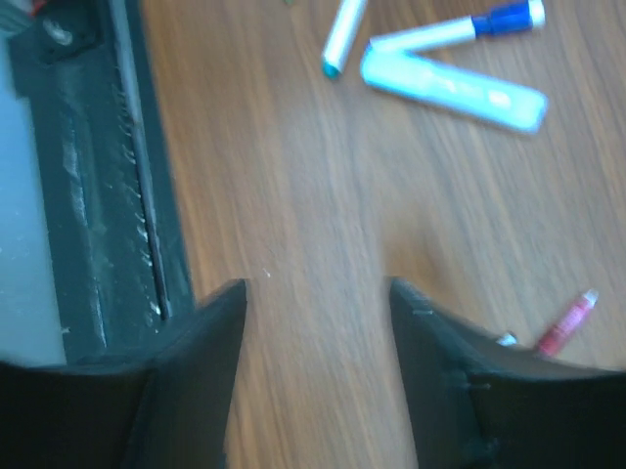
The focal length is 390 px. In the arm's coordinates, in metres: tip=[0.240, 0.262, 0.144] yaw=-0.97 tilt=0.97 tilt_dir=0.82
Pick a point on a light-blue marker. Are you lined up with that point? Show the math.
Light-blue marker: pixel (455, 86)
Going straight down, the gripper lands at: (376, 275)
Gap right in the picture ≈ 0.056 m
Gap up in the picture ≈ 0.121 m
Picture right, in the arm's axes = (cos(yaw), sin(yaw)) = (cos(-0.97), sin(-0.97)) = (0.565, -0.825)
Picture up, in the arm's axes = (-sin(yaw), cos(yaw)) = (0.825, 0.565)
Move = gap right * picture right + gap up * picture up = 0.056 * (0.565, -0.825) + 0.121 * (0.825, 0.565) = (0.131, 0.022) m
Target = tip + move = (0.240, 0.262) + (0.131, 0.022) = (0.371, 0.284) m
Distance to move = sqrt(0.131^2 + 0.022^2) = 0.133 m
Lined up (within 0.02 m)? 0.133 >= 0.02, so no
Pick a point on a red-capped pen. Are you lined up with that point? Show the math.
Red-capped pen: pixel (567, 322)
Going straight down, the gripper lands at: (376, 275)
Gap right in the picture ≈ 0.118 m
Gap up in the picture ≈ -0.028 m
Picture right, in the arm's axes = (cos(yaw), sin(yaw)) = (cos(-0.97), sin(-0.97)) = (0.565, -0.825)
Picture up, in the arm's axes = (-sin(yaw), cos(yaw)) = (0.825, 0.565)
Move = gap right * picture right + gap up * picture up = 0.118 * (0.565, -0.825) + (-0.028) * (0.825, 0.565) = (0.044, -0.113) m
Target = tip + move = (0.240, 0.262) + (0.044, -0.113) = (0.284, 0.149) m
Distance to move = sqrt(0.044^2 + (-0.113)^2) = 0.121 m
Lined up (within 0.02 m)? 0.121 >= 0.02, so no
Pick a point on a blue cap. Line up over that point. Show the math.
Blue cap: pixel (506, 18)
Going straight down, the gripper lands at: (376, 275)
Gap right in the picture ≈ 0.088 m
Gap up in the picture ≈ 0.163 m
Picture right, in the arm's axes = (cos(yaw), sin(yaw)) = (cos(-0.97), sin(-0.97)) = (0.565, -0.825)
Picture up, in the arm's axes = (-sin(yaw), cos(yaw)) = (0.825, 0.565)
Move = gap right * picture right + gap up * picture up = 0.088 * (0.565, -0.825) + 0.163 * (0.825, 0.565) = (0.184, 0.019) m
Target = tip + move = (0.240, 0.262) + (0.184, 0.019) = (0.424, 0.281) m
Distance to move = sqrt(0.184^2 + 0.019^2) = 0.185 m
Already lined up (within 0.02 m)? 0.185 >= 0.02, so no
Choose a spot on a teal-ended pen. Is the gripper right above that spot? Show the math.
Teal-ended pen: pixel (333, 66)
Going straight down, the gripper lands at: (376, 275)
Gap right in the picture ≈ -0.027 m
Gap up in the picture ≈ 0.151 m
Picture right, in the arm's axes = (cos(yaw), sin(yaw)) = (cos(-0.97), sin(-0.97)) = (0.565, -0.825)
Picture up, in the arm's axes = (-sin(yaw), cos(yaw)) = (0.825, 0.565)
Move = gap right * picture right + gap up * picture up = -0.027 * (0.565, -0.825) + 0.151 * (0.825, 0.565) = (0.109, 0.108) m
Target = tip + move = (0.240, 0.262) + (0.109, 0.108) = (0.349, 0.370) m
Distance to move = sqrt(0.109^2 + 0.108^2) = 0.153 m
Lined up (within 0.02 m)? 0.153 >= 0.02, so no
